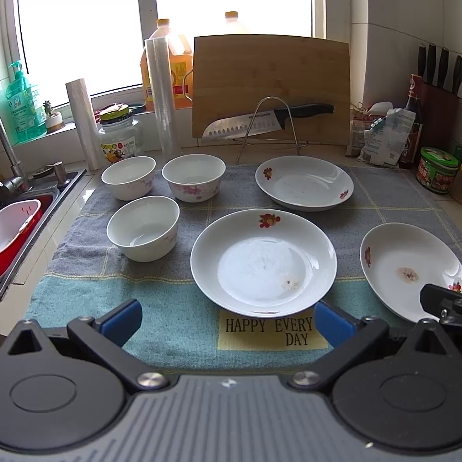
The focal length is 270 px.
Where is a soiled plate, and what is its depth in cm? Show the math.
Location: (258, 262)
Edges: (190, 263), (336, 263)
Apparent size = 336 − 190 = 146 px
True size ≈ 18.1 cm
Depth = focal length × true size / apparent size = 270 × 18.1 / 146 = 33.5 cm
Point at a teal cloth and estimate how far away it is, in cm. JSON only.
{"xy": [88, 278], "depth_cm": 34.8}
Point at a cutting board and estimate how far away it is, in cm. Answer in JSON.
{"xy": [238, 71], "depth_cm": 50.3}
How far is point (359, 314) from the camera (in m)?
0.284
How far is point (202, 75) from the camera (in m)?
0.514
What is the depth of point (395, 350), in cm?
7.8
